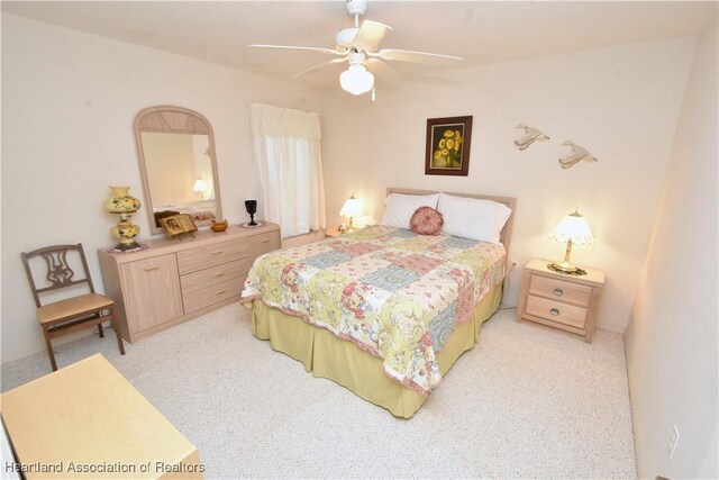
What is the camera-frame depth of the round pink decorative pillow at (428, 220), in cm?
331.2
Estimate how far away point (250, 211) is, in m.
3.58
